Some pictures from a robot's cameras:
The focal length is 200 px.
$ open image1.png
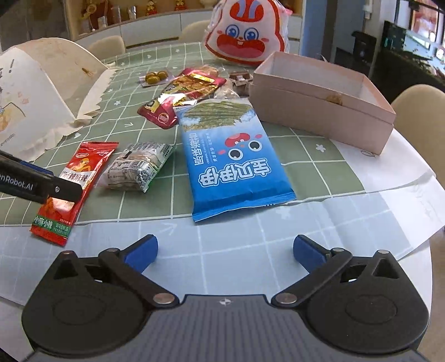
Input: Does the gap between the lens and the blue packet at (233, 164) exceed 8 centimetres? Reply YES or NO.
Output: YES
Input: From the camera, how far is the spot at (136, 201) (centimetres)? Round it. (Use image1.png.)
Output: approx. 18 centimetres
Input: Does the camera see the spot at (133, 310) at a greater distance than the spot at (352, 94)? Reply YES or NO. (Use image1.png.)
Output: NO
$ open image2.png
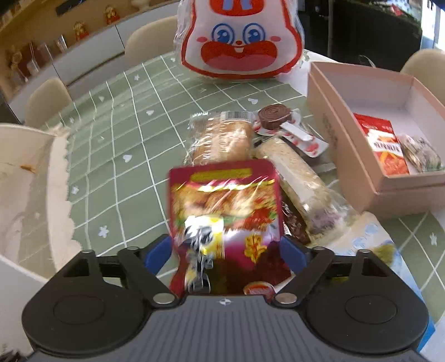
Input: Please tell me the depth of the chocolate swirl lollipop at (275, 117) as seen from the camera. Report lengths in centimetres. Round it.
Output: approx. 23 centimetres
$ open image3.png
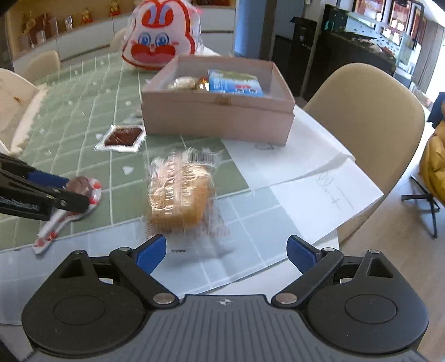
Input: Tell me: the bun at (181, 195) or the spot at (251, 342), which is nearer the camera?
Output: the spot at (251, 342)
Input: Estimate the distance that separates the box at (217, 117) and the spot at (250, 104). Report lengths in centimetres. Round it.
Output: approx. 4 centimetres
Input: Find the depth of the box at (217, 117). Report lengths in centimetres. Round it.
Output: approx. 25 centimetres
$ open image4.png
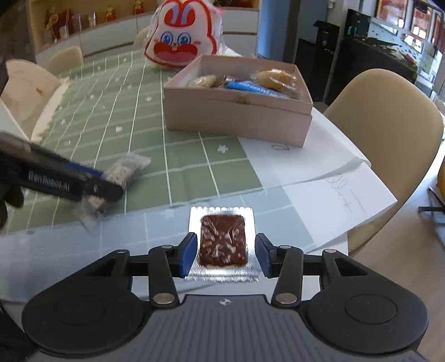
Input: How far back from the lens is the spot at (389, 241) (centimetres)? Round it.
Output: approx. 96 centimetres
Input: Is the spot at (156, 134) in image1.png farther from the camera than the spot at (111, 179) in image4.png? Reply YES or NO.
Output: YES
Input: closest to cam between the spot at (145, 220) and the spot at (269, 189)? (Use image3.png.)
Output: the spot at (145, 220)
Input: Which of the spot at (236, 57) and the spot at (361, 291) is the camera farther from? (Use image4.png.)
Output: the spot at (236, 57)
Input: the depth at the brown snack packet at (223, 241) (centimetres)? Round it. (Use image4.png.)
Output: approx. 17 centimetres
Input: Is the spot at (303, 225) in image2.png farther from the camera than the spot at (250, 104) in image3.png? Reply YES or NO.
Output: NO
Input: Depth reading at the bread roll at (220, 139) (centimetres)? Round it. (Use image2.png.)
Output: approx. 20 centimetres
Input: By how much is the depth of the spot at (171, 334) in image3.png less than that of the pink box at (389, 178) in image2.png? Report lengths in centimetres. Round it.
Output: 7 centimetres
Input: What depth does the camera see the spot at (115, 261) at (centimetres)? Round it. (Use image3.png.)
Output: approx. 8 centimetres
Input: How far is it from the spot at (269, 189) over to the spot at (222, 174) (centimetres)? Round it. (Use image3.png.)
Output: approx. 5 centimetres
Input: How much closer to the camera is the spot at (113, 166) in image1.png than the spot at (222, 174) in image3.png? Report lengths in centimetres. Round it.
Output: 5 centimetres
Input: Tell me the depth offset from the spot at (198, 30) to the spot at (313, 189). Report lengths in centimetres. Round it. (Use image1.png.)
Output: approx. -66 centimetres
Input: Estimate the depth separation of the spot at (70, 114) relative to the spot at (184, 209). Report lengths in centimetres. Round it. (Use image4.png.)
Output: approx. 14 centimetres
